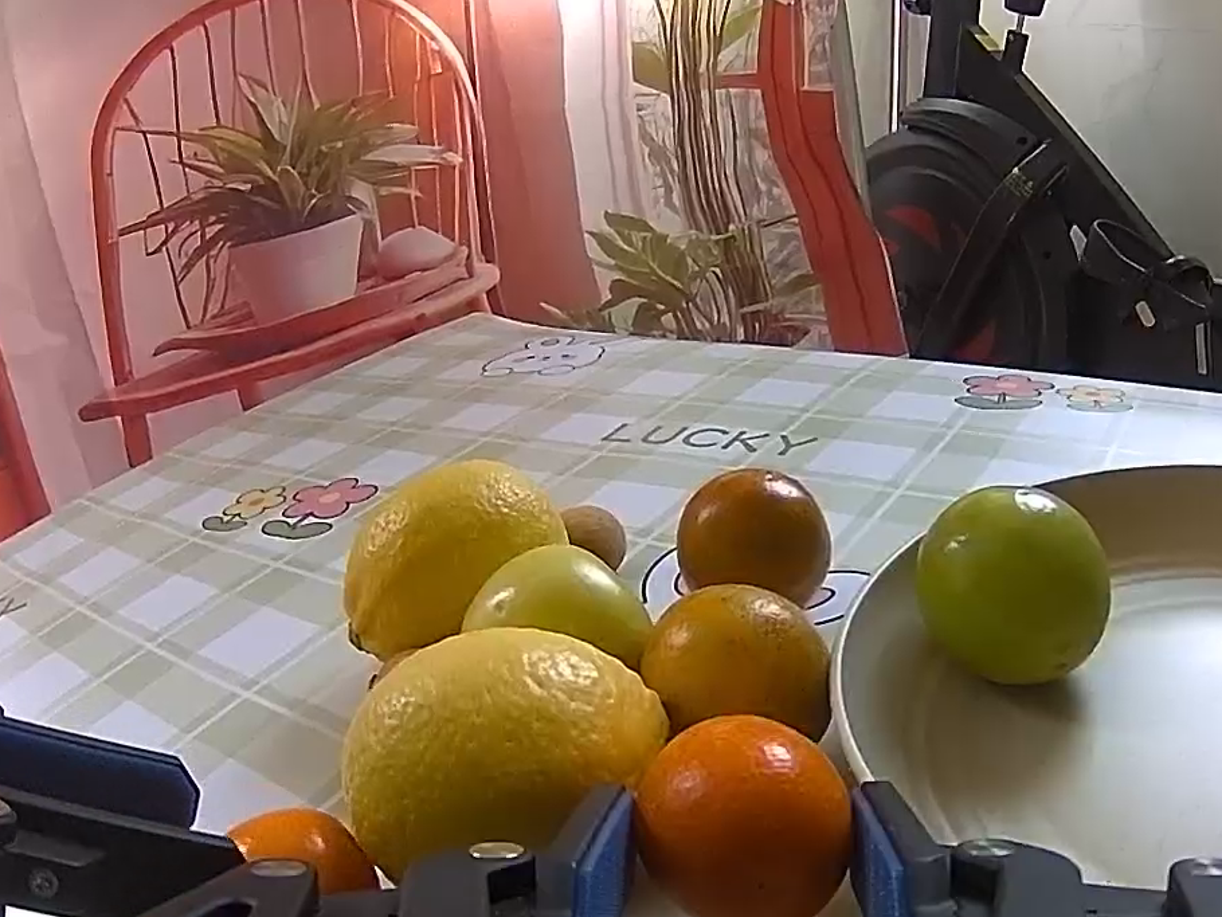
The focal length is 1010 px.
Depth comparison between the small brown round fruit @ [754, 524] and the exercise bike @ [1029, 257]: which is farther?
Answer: The exercise bike, by depth.
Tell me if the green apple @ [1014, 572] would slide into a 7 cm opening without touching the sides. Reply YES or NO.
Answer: YES
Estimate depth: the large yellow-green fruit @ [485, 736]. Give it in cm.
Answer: Looks like 17.0 cm.
